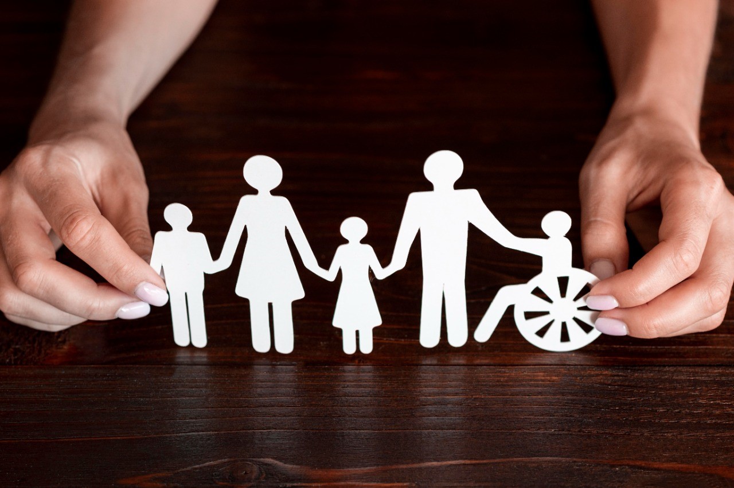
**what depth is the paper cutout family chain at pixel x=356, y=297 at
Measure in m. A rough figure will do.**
The depth is 0.53 m.

